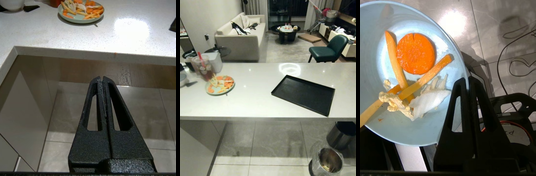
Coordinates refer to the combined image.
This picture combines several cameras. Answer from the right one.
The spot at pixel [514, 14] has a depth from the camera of 94.5cm.
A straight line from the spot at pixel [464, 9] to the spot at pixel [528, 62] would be 55.8cm long.
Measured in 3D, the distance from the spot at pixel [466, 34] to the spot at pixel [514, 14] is 32.2cm.
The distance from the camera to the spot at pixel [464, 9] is 98.9cm.
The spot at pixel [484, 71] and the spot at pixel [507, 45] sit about 23.3cm from each other.
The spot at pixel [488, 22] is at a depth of 99.2cm.
